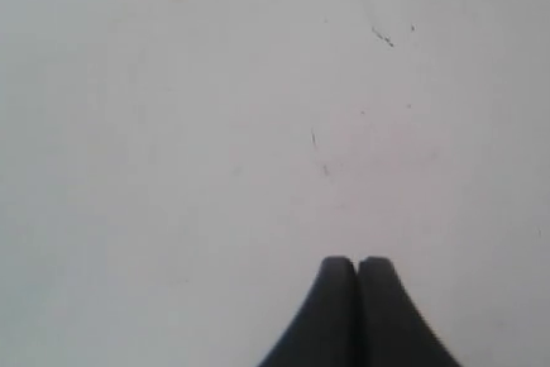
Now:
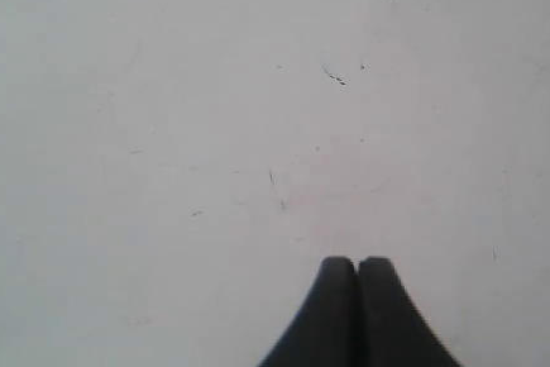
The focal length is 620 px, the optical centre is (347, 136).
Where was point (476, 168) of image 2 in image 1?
[527, 146]
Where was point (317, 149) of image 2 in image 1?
[362, 115]
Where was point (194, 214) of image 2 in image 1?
[233, 173]
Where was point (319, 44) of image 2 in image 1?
[367, 3]
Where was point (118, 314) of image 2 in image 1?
[154, 271]
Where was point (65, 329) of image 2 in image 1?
[100, 282]
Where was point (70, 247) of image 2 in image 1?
[106, 198]
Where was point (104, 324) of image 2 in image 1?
[139, 280]
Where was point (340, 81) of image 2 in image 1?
[388, 44]
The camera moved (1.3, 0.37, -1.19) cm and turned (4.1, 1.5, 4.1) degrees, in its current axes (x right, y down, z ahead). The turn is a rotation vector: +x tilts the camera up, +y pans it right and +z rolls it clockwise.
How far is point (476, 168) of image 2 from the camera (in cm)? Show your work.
Same point in image 1: (527, 146)
Lens distortion: small
With the camera's turn undone = (527, 146) rotated by (-4.1, -1.5, -4.1) degrees = (512, 178)
Disparity in x = 512 - 476 = 36 px
Pixels from centre = 512 - 347 = 165 px
Depth = (focal length * move right - pixels from centre * move ahead) / disparity = (620 * 1.3 - 165 * (-1.19)) / 36 = (806 - (-196.35)) / 36 = 1002.35 / 36 = 27.8 cm
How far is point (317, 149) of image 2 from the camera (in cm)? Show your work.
Same point in image 1: (362, 115)
Lens distortion: small
With the camera's turn undone = (362, 115) rotated by (-4.1, -1.5, -4.1) degrees = (346, 159)
Disparity in x = 346 - 317 = 29 px
Pixels from centre = 346 - 347 = -1 px
Depth = (focal length * move right - pixels from centre * move ahead) / disparity = (620 * 1.3 - (-1) * (-1.19)) / 29 = (806 - 1.19) / 29 = 804.81 / 29 = 27.8 cm
